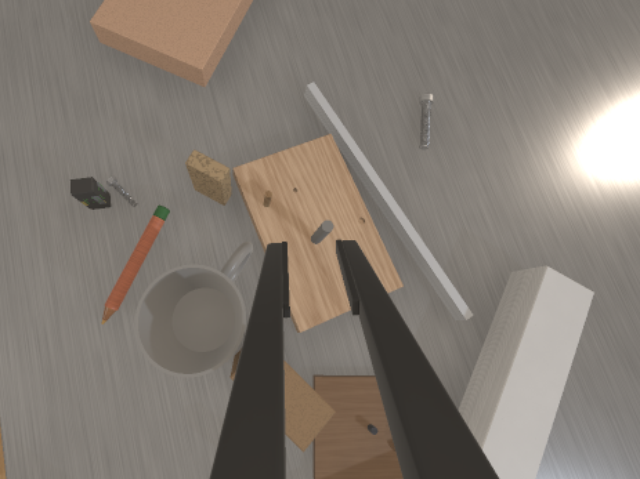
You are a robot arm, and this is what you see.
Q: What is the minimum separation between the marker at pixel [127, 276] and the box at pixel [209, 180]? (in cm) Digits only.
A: 3.3
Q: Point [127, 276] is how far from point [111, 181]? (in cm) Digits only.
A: 9.9
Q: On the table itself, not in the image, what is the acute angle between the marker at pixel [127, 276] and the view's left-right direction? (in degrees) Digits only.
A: 68
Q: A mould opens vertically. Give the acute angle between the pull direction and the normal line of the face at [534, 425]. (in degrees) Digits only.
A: 0
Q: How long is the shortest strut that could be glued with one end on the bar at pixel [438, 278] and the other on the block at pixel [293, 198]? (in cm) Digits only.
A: 0.8
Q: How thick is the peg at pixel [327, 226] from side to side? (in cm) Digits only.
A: 1.0
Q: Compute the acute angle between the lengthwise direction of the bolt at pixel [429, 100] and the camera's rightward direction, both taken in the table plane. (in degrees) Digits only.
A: 83
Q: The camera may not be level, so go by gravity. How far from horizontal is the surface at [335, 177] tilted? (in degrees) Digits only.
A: 0
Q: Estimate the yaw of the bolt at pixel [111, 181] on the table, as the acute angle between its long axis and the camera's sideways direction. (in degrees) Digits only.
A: 43
